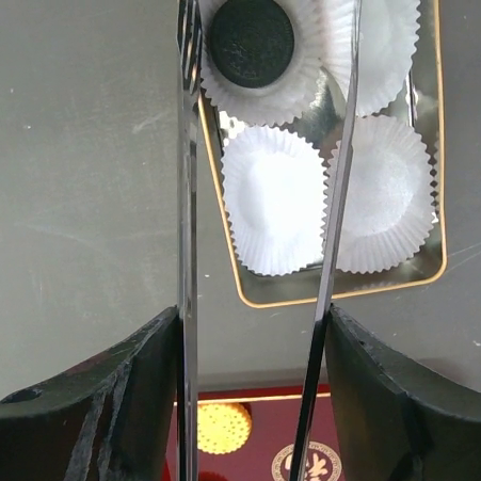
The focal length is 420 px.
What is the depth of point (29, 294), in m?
0.289
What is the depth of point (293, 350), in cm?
30.1
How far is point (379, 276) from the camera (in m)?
0.242
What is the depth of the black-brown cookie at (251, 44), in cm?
22.5
